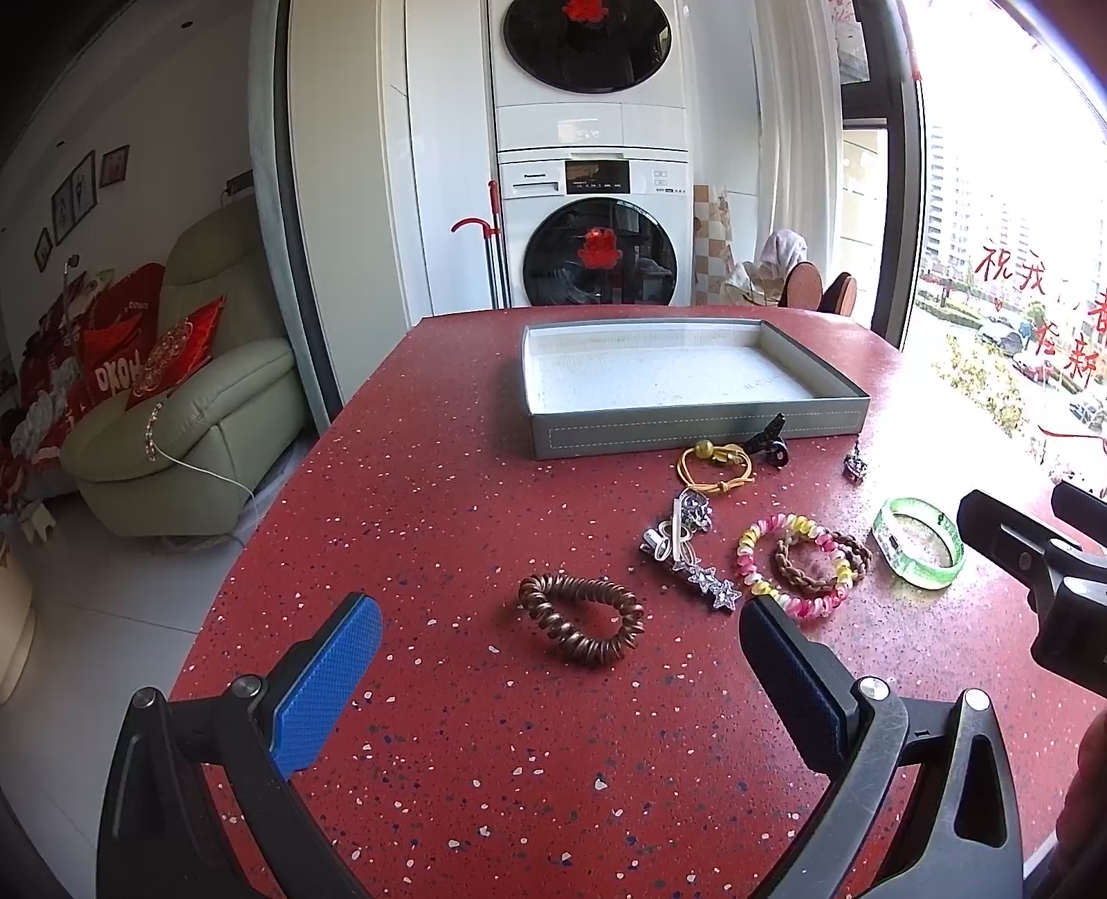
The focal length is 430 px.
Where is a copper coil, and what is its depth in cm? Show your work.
Pixel: (540, 591)
Opposite edges: (527, 612), (643, 630)
Span in pixels = √((643 − 527)² + (630 − 612)²) = 117 px
Physical span ≈ 5.1 cm
Distance = focal length × physical span ÷ span in pixels = 430 × 5.1 ÷ 117 = 18.7 cm
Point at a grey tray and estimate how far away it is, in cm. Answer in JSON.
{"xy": [636, 385], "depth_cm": 38.3}
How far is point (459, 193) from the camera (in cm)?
108.6
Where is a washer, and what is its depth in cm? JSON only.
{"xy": [597, 229], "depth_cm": 115.0}
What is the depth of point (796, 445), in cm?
30.0
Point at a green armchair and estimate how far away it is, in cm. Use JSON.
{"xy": [228, 422], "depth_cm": 78.3}
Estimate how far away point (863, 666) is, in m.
0.15
